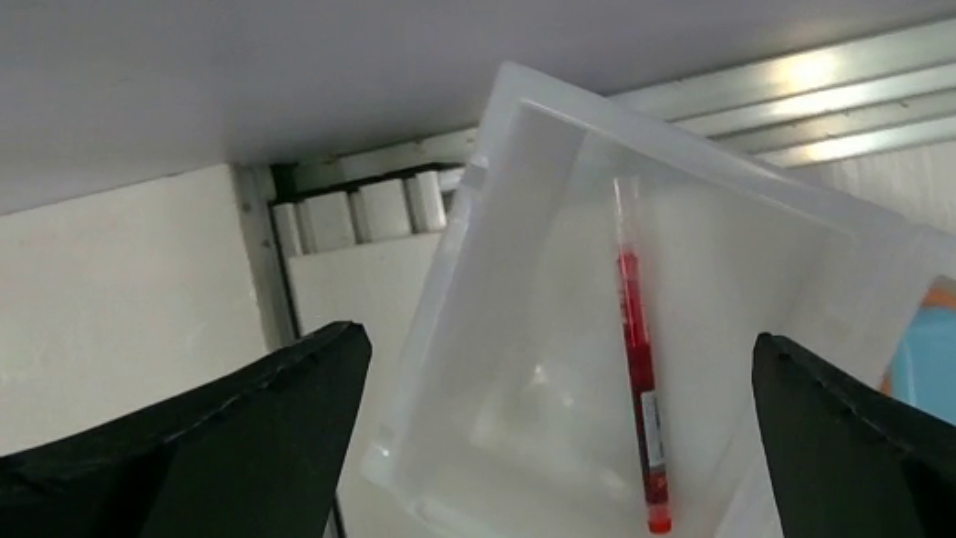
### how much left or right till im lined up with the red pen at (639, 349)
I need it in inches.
My estimate is 1.1 in to the right.

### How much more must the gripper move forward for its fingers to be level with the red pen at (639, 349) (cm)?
That'd be 6.9 cm.

